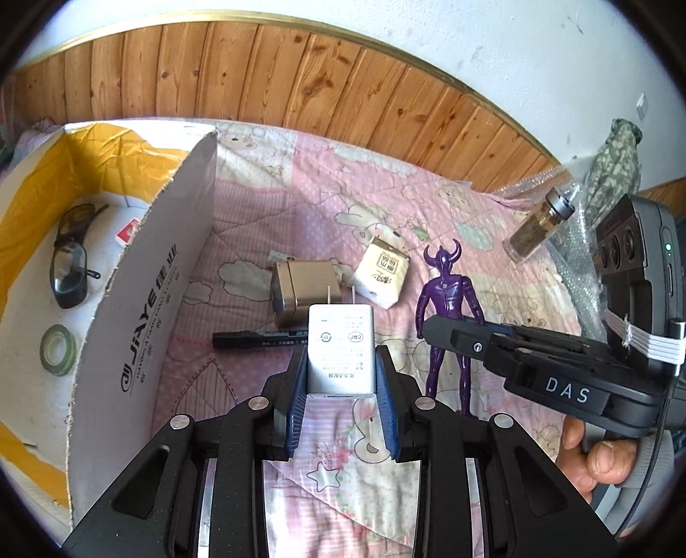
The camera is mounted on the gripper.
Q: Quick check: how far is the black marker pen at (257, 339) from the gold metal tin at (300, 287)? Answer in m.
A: About 0.058 m.
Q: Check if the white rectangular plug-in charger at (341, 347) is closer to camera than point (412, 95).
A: Yes.
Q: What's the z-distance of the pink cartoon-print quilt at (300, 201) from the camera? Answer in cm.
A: About 33.8 cm.
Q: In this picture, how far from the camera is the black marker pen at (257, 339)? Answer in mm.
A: About 213 mm.
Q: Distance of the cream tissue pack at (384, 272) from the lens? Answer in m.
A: About 0.287 m.
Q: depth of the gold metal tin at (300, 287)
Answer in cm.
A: About 21.5 cm.
